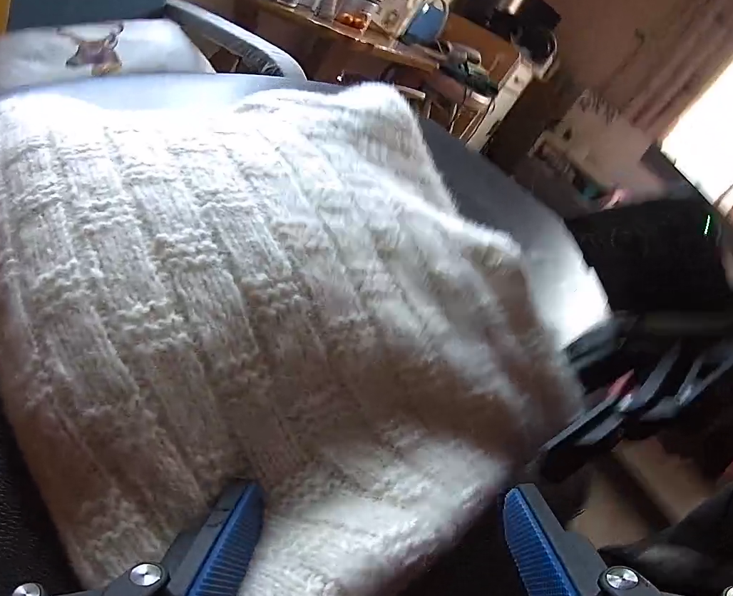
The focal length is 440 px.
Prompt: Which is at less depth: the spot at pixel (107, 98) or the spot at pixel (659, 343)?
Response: The spot at pixel (659, 343)

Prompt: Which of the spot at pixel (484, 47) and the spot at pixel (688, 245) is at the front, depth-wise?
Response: The spot at pixel (688, 245)

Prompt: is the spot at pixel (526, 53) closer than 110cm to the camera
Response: No

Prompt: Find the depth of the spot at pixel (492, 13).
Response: 203.2cm

